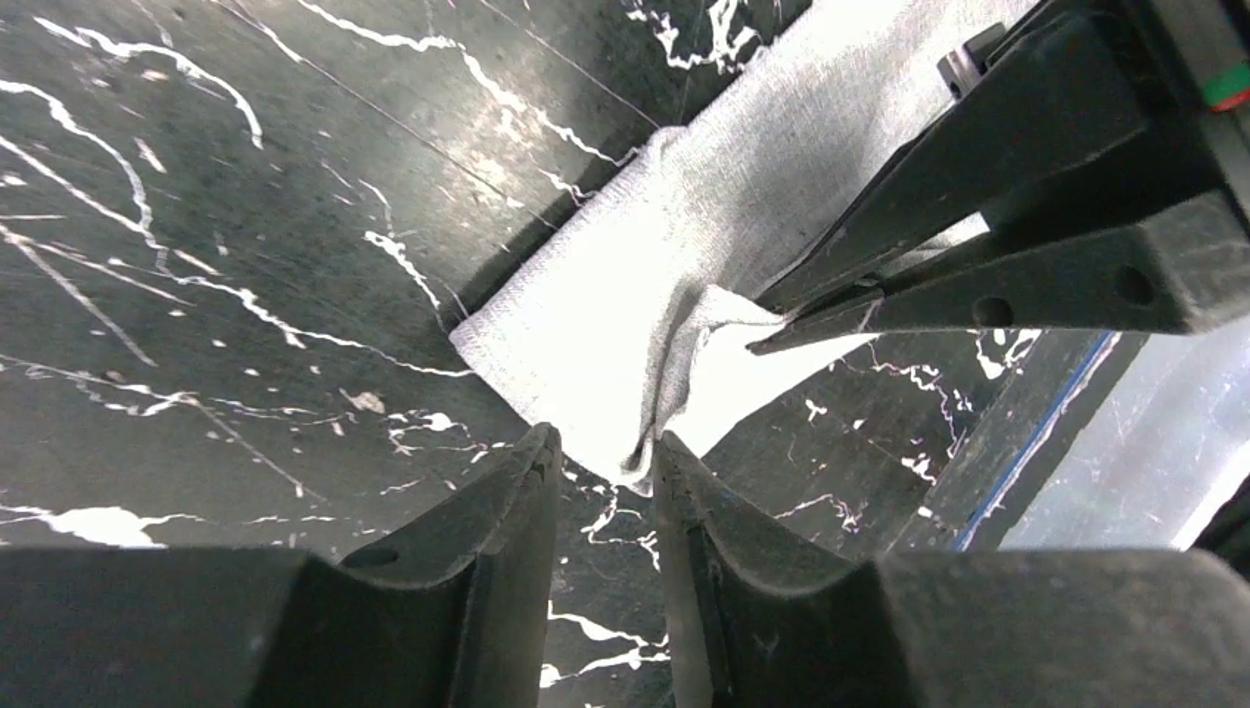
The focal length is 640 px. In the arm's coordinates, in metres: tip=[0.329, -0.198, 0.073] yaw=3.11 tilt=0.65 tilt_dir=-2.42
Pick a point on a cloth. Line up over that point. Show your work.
Cloth: pixel (613, 331)
Going straight down, the gripper lands at: (521, 354)
Offset right in the picture ≈ 0.029 m
Offset up in the picture ≈ 0.002 m
Picture right, in the arm's axes = (cos(yaw), sin(yaw)) = (cos(3.11), sin(3.11)) = (-1.000, 0.032)
Picture up, in the arm's axes = (-sin(yaw), cos(yaw)) = (-0.032, -1.000)
Move = offset right × picture right + offset up × picture up = 0.029 × (-1.000, 0.032) + 0.002 × (-0.032, -1.000) = (-0.029, -0.001) m
New position = tip + move = (0.329, -0.198) + (-0.029, -0.001) = (0.300, -0.199) m
Length of the move = √((-0.029)² + (-0.001)²) = 0.029 m
Lined up before moving (within 0.02 m)? 0.029 ≥ 0.02, so no
